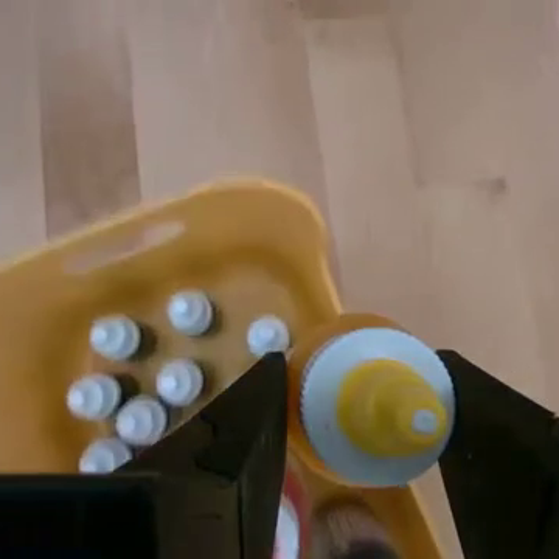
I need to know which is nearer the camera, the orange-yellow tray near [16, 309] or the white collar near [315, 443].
white collar
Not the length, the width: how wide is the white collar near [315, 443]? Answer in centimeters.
3
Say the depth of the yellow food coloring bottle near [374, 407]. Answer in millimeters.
80
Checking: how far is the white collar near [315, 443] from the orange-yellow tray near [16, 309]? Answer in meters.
0.15
